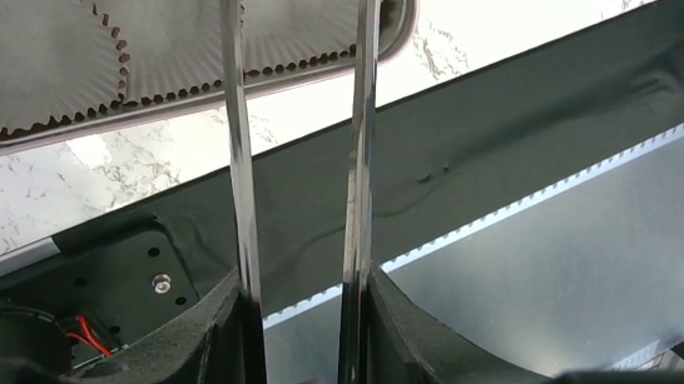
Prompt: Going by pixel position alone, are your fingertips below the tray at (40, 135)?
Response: Yes.

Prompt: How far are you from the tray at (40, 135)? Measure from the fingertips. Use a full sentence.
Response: The tray at (40, 135) sits 11.0 centimeters from the gripper's fingertips.

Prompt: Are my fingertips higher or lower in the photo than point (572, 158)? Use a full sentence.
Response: The fingertips are lower in the photo.

